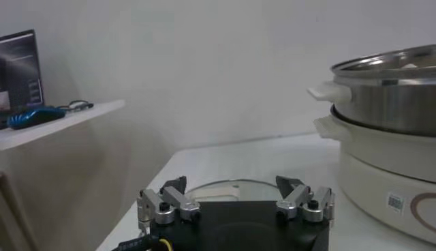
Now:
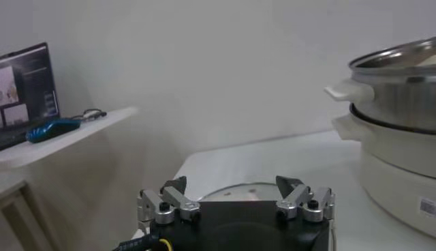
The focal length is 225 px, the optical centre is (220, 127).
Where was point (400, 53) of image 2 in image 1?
[378, 61]
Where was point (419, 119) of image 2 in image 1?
[390, 119]
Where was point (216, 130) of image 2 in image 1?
[203, 128]
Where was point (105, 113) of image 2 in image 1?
[92, 105]
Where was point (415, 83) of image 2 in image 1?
[388, 86]
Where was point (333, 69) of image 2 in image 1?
[319, 74]
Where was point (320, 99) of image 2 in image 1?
[305, 102]
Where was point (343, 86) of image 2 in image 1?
[324, 88]
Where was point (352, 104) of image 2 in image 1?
[333, 105]
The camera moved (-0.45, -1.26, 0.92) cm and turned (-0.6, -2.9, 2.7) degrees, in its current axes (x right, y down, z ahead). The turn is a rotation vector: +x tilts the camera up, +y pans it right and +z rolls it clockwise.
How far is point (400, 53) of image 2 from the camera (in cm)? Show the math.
Same point in image 1: (378, 61)
Lens distortion: small
Corrected for the turn = (378, 61) rotated by (0.6, 2.9, -2.7) degrees = (393, 48)
Disparity in x = 393 - 400 = -7 px, too small to triangulate
Depth ~ 39.0 cm
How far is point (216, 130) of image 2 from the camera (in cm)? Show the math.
Same point in image 1: (203, 128)
Lens distortion: small
Corrected for the turn = (203, 128) rotated by (0.6, 2.9, -2.7) degrees = (214, 126)
Disparity in y = 126 - 130 = -4 px, too small to triangulate
Depth ~ 73.3 cm
